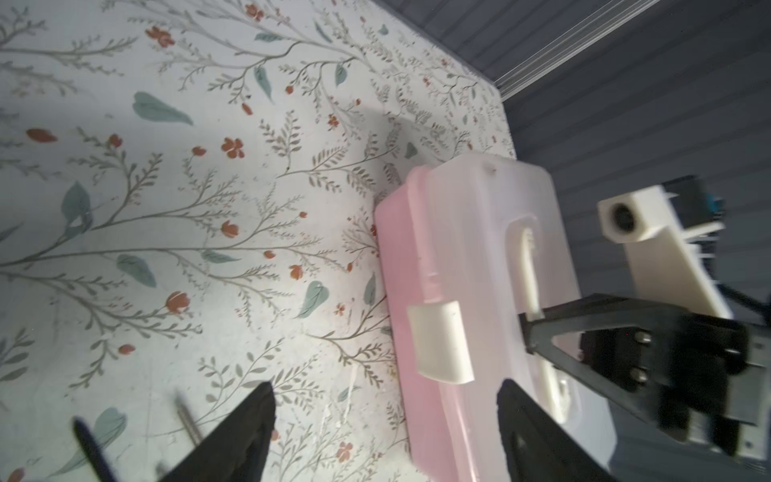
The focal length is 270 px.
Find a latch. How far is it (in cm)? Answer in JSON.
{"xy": [440, 342], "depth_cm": 18.6}
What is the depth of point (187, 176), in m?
0.183
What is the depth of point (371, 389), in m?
0.240
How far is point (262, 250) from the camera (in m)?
0.205
